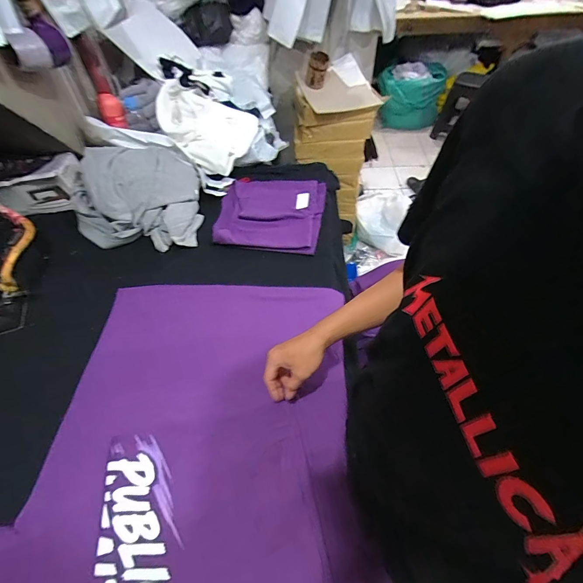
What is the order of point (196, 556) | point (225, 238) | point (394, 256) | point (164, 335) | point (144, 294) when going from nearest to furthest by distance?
point (196, 556), point (164, 335), point (144, 294), point (225, 238), point (394, 256)

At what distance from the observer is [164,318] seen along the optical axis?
0.699 metres

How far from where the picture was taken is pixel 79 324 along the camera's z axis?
30.34 inches

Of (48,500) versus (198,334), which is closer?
(48,500)

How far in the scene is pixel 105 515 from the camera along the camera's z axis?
0.494m

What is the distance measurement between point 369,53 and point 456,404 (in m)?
1.685

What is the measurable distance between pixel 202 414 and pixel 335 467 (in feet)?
0.807

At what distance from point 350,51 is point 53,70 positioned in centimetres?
122.2

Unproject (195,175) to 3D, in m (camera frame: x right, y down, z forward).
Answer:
(-0.274, -0.331, 0.948)

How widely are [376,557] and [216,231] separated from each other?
0.736 m

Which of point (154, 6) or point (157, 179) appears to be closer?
point (157, 179)

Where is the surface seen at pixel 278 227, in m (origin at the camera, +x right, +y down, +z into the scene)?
(-0.034, -0.169, 0.870)

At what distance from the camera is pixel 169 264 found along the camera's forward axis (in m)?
0.828

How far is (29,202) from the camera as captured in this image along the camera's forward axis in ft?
2.975

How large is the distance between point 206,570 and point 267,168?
0.973m

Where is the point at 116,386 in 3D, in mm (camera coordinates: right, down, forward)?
(-325, 176, 615)

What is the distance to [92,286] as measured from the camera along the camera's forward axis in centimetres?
80.2

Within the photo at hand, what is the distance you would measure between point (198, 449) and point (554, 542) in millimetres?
494

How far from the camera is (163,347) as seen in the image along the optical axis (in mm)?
663

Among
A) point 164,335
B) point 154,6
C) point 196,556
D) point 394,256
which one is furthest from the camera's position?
point 394,256

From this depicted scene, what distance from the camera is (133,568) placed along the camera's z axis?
458mm

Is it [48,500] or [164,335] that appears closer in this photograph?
[48,500]

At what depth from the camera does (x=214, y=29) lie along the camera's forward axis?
4.021 ft
